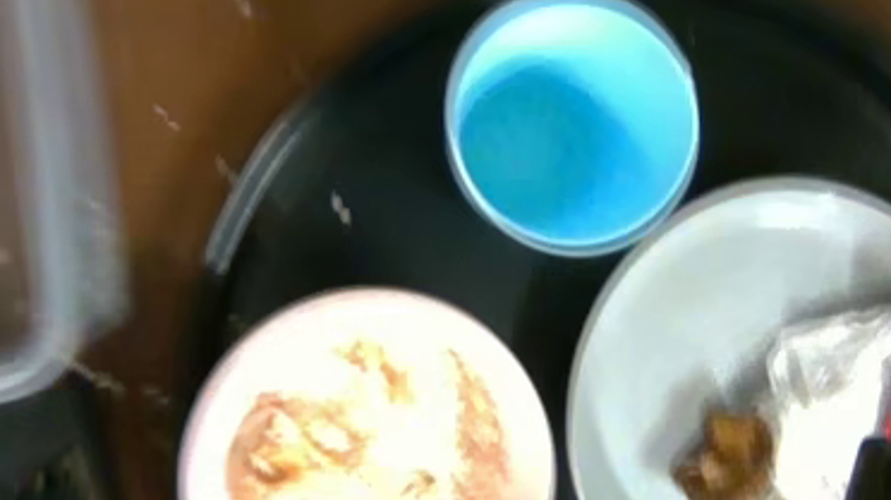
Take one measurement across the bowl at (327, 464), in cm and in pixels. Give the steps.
Real size ≈ 12.3 cm
Edges: (178, 464), (554, 464)
Size in pixels = 554 − 178 = 376 px
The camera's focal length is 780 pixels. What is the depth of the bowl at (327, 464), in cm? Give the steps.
Distance from the camera = focal length × real size / size in pixels = 780 × 12.3 / 376 = 25.5 cm
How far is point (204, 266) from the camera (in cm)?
28.9
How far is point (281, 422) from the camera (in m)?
0.278
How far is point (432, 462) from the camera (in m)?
0.285
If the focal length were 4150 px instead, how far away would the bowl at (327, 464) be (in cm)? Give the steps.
Distance from the camera = focal length × real size / size in pixels = 4150 × 12.3 / 376 = 135.8 cm
